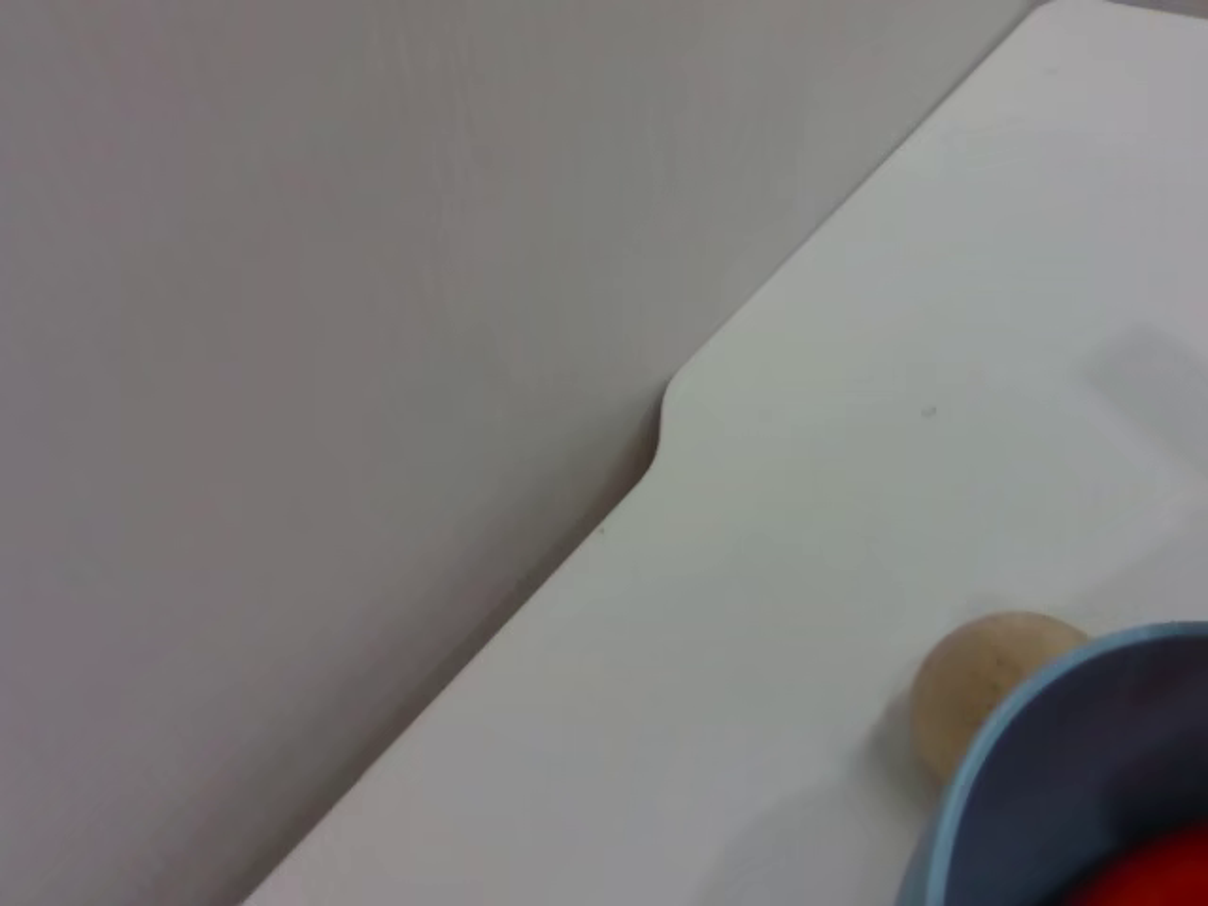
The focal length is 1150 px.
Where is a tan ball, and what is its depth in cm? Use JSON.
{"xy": [971, 671], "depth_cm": 32.1}
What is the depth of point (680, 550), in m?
0.415
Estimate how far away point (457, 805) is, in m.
0.357
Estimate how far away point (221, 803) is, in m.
0.363
